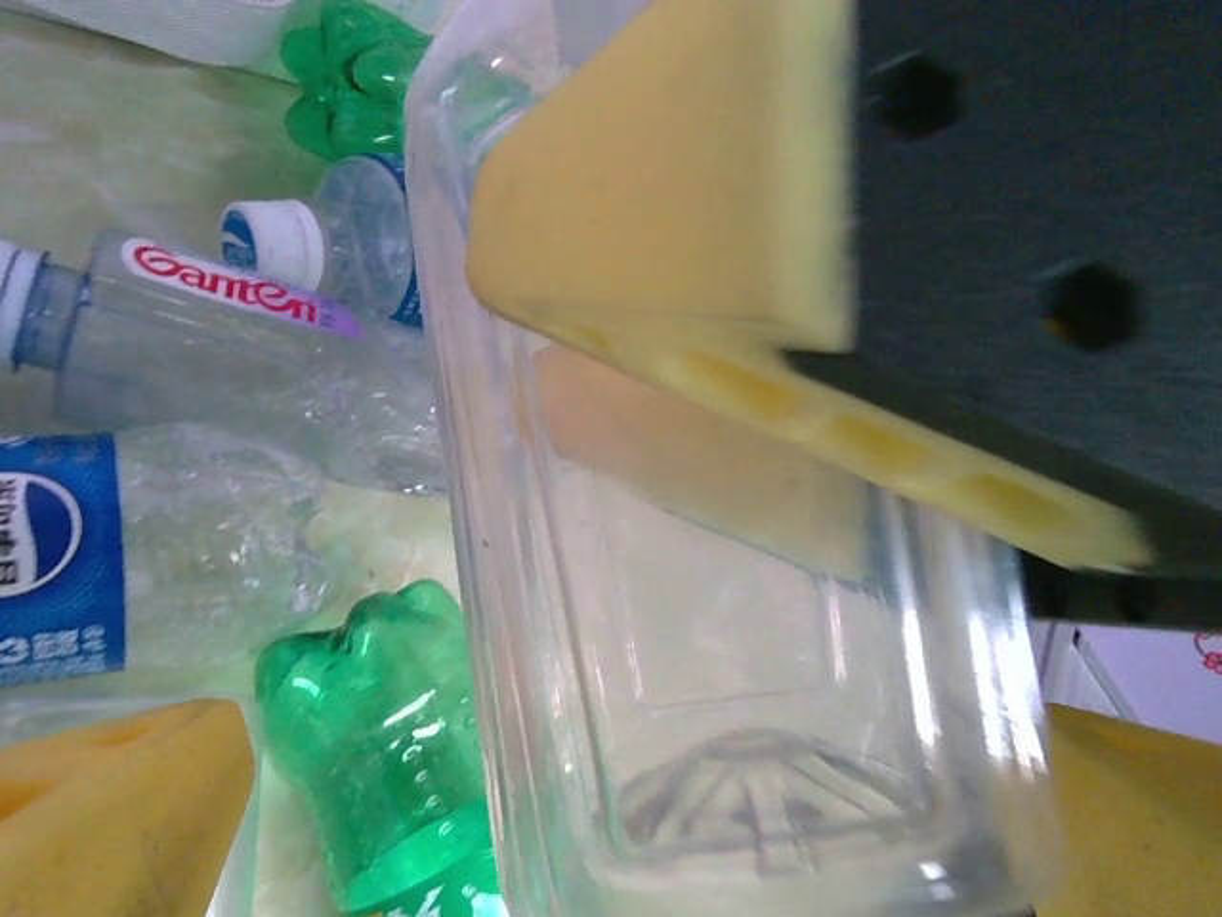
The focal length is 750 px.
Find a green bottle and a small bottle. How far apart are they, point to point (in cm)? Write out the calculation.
Green bottle: pixel (367, 705), depth ≈ 19.1 cm
Small bottle: pixel (155, 553), depth ≈ 16.5 cm
Offset across the image ≈ 5.7 cm
Depth offset = 19.1 − 16.5 = 2.6 cm
Total distance = √(offset across the image² + depth offset²) = √(5.7² + 2.6²) = 6.3 cm
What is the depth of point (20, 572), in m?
0.151
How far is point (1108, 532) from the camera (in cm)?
5.2
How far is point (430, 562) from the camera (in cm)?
27.4
